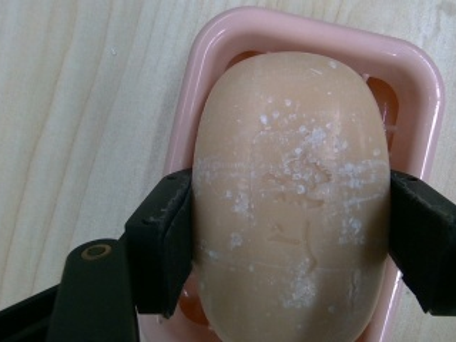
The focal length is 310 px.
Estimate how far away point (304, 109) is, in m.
0.075
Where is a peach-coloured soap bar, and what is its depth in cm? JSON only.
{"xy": [291, 157], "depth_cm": 7.4}
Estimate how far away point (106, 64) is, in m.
0.129
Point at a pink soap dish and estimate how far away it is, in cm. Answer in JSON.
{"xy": [251, 30], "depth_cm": 10.3}
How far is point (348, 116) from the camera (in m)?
0.077
